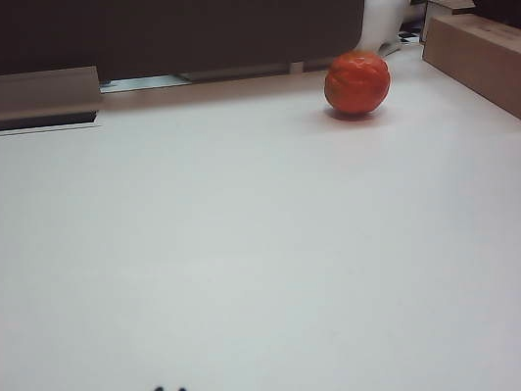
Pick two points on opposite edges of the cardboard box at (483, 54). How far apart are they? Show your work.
Real size ≈ 10.3 cm
Edges: (465, 85), (502, 24)
Apparent size = √((502 - 465)² + (85 - 24)²) = 71 px
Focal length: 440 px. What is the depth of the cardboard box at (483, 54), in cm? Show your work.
Distance = focal length × real size / apparent size = 440 × 10.3 / 71 = 63.8 cm
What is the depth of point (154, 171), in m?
0.494
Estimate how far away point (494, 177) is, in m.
0.420
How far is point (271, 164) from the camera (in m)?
0.483
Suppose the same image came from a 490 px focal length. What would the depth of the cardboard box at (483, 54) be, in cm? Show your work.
Distance = focal length × real size / apparent size = 490 × 10.3 / 71 = 71.1 cm
